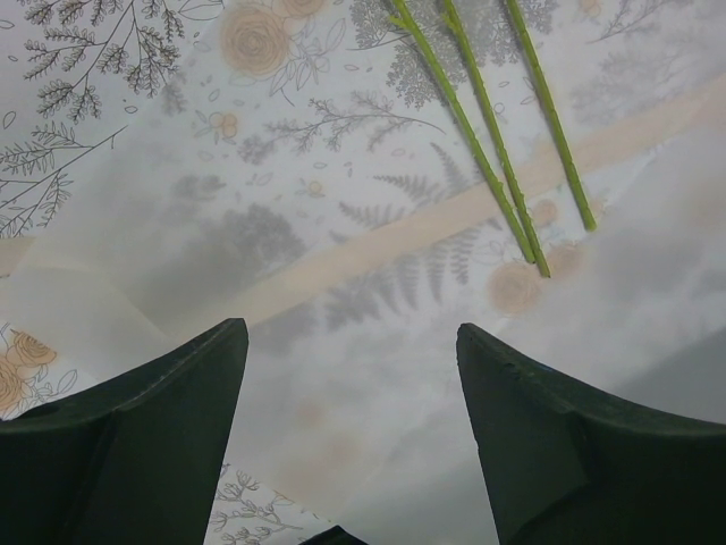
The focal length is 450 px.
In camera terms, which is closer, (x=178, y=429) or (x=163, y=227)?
(x=178, y=429)

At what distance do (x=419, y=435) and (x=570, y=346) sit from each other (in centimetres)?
13.4

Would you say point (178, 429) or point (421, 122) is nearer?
point (178, 429)

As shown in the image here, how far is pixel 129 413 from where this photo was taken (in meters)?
0.074

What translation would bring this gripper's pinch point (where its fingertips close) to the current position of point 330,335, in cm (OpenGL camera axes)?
(-1.5, -2.3, -16.3)

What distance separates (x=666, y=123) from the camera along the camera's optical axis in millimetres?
306

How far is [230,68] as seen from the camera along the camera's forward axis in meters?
0.265

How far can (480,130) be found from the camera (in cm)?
29.2

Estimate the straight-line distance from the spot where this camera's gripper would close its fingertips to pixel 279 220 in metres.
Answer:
0.157

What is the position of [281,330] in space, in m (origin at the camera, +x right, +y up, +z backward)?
(-0.050, -0.037, -0.307)

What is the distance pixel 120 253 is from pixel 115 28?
131 mm

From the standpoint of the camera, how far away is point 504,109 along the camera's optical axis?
291mm

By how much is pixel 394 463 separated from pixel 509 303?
0.151 meters

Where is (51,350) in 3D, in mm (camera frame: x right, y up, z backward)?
(-200, -49, -291)

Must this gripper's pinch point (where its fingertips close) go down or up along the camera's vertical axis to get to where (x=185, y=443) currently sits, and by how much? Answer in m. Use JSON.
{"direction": "down", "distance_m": 0.019}

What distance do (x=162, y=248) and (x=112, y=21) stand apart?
13.3 cm

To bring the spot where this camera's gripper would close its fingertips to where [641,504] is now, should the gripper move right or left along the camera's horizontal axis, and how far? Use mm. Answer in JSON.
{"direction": "right", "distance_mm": 39}

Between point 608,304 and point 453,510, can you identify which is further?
point 453,510

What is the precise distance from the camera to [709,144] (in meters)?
0.314

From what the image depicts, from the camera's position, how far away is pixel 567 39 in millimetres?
285

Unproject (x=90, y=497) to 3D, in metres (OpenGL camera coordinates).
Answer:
(-0.038, -0.032, -0.063)

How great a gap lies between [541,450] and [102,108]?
289mm

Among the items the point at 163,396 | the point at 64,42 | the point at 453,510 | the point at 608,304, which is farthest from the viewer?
the point at 453,510

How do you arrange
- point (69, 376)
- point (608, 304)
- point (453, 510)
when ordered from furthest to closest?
point (453, 510) → point (608, 304) → point (69, 376)

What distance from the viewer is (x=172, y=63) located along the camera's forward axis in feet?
0.854

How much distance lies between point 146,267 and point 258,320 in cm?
7.9

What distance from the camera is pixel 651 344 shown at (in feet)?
1.139
